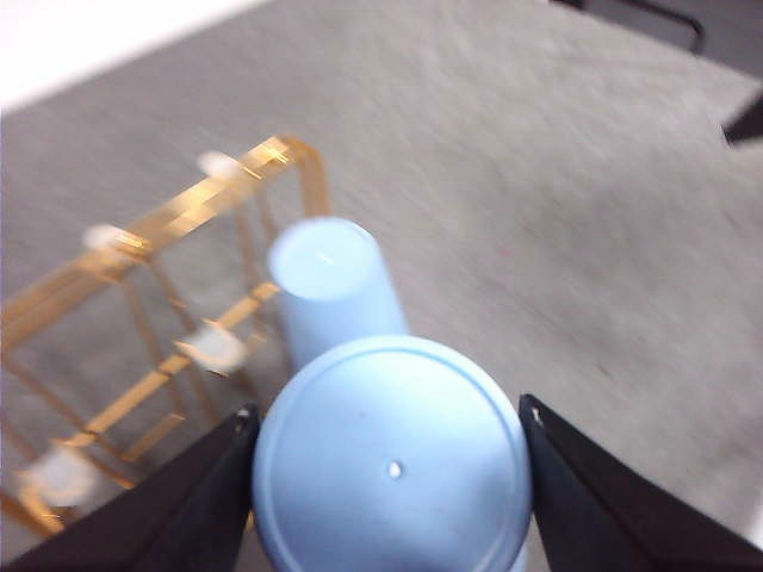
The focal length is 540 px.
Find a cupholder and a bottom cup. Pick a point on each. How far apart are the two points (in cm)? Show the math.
Cupholder: at (155, 227), depth ≈ 25.6 cm
Bottom cup: at (334, 279), depth ≈ 28.1 cm
Difference in the image plane ≈ 8.5 cm
Depth difference = 28.1 - 25.6 = 2.5 cm
Straight-line distance = √(difference in the image plane² + depth difference²) = √(8.5² + 2.5²) = 8.9 cm
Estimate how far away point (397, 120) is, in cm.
61.9
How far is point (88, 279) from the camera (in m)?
0.235
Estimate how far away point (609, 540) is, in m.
0.080
